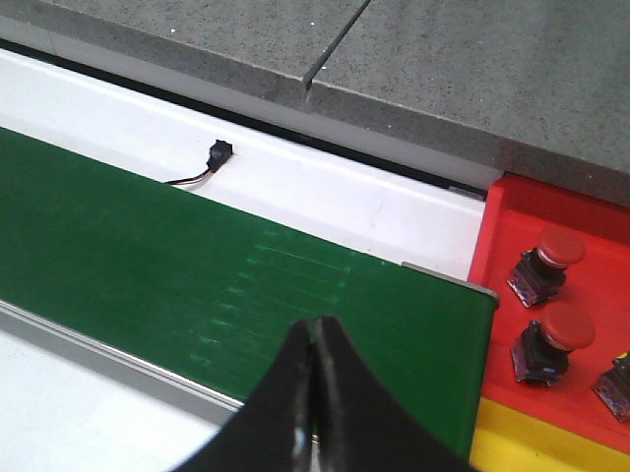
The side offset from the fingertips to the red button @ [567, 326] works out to seven inches right.
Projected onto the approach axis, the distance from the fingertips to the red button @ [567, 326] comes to eight inches.
